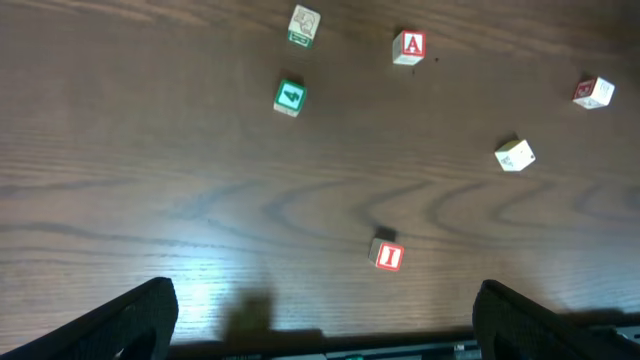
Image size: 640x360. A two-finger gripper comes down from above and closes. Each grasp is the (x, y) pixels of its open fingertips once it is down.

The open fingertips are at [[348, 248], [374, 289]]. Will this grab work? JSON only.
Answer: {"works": false, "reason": "misses"}

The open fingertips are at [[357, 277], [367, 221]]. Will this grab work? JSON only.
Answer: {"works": false, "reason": "slips"}

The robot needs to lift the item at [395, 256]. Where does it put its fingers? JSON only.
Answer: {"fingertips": [[377, 280], [389, 224]]}

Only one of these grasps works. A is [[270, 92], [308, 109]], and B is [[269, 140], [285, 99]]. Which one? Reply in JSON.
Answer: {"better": "A", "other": "finger_hits_object"}

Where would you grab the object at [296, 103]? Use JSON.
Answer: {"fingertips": [[268, 92], [309, 108]]}

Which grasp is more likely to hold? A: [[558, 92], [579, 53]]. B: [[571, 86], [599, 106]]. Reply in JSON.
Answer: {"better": "B", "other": "misses"}

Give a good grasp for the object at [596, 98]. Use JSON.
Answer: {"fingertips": [[579, 68], [594, 121]]}

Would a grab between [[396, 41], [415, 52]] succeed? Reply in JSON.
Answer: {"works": false, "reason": "too_narrow"}

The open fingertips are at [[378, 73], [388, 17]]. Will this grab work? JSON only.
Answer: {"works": false, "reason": "slips"}

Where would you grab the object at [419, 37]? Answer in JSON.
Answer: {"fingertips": [[407, 80], [416, 25]]}

